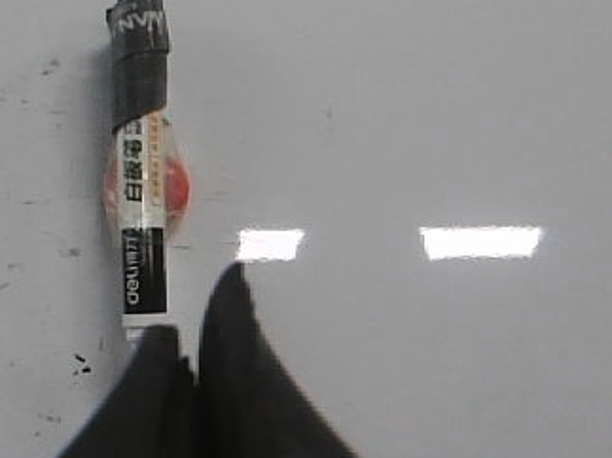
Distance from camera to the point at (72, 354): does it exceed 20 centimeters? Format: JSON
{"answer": true}

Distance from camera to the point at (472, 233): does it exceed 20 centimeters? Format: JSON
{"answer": true}

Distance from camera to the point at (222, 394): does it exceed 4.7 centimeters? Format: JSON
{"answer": true}

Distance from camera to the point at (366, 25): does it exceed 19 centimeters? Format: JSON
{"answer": true}

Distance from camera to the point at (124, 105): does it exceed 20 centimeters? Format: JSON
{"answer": true}

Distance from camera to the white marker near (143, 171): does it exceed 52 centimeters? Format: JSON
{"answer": false}

